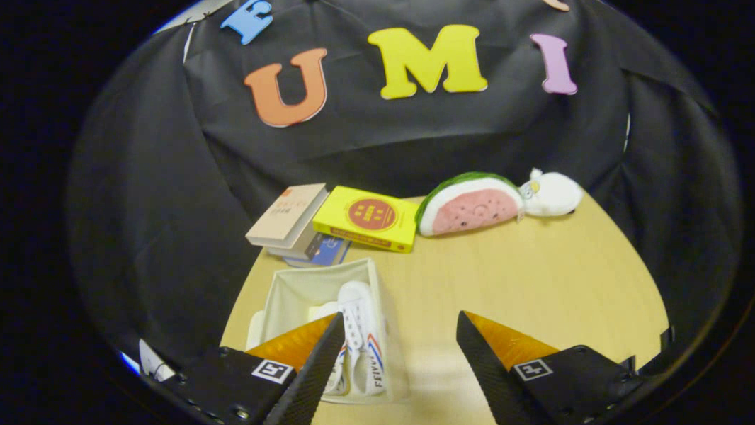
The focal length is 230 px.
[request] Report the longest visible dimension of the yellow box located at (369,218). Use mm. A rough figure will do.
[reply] 263 mm
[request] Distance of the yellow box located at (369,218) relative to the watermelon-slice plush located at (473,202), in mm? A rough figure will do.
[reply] 266 mm
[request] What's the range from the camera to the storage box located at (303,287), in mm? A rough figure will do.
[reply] 393 mm
